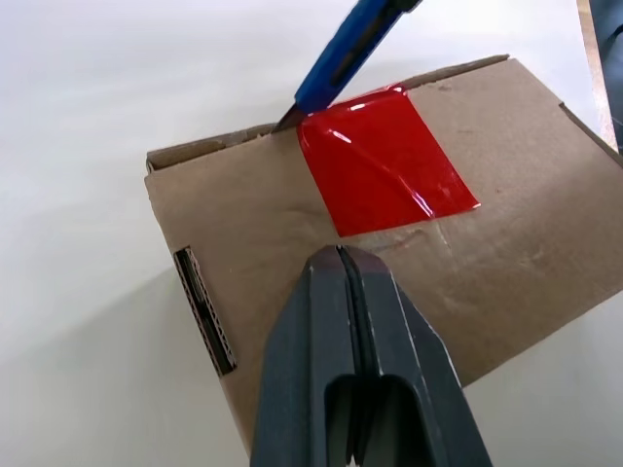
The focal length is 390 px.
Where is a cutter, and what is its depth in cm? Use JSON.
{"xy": [345, 54], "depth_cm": 10.4}
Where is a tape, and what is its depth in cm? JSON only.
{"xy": [384, 167], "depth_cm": 12.0}
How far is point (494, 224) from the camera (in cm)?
11.5
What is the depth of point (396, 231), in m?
0.111
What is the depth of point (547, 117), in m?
0.140
